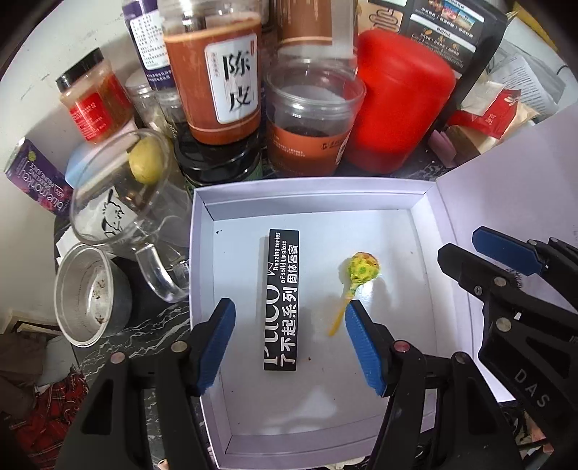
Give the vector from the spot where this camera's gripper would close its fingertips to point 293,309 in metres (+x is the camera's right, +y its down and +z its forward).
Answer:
(0.005, 0.017, 0.039)

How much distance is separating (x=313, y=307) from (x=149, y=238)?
14.2 centimetres

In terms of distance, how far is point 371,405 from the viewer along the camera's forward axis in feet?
0.527

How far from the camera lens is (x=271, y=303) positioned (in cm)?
17.0

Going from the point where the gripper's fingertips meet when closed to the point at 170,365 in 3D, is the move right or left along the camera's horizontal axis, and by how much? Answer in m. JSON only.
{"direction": "left", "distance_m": 0.041}

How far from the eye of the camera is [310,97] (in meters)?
0.139

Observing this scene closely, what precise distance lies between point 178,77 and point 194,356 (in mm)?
148

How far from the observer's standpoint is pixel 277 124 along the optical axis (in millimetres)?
163

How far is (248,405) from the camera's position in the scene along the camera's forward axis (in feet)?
0.515

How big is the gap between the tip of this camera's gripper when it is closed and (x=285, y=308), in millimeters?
42

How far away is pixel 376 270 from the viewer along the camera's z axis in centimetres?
18.0

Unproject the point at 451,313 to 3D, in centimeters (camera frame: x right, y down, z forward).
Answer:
(15.5, 6.5, 16.1)

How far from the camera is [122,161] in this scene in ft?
0.660

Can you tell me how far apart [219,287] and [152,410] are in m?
0.159

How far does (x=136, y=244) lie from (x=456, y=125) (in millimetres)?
384

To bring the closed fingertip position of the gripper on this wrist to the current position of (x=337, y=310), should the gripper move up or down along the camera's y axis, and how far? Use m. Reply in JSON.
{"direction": "down", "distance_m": 0.024}

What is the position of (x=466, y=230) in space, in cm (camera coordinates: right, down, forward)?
(15.8, -1.3, 15.0)

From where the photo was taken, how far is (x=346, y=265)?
203 mm

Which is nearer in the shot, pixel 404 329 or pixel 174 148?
pixel 174 148

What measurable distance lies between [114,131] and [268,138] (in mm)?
180

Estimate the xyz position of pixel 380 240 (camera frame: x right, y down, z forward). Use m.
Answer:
(0.095, -0.004, 0.214)

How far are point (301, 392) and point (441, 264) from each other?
0.153 metres

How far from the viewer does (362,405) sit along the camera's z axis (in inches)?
6.32

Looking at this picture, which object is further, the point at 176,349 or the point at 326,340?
the point at 326,340
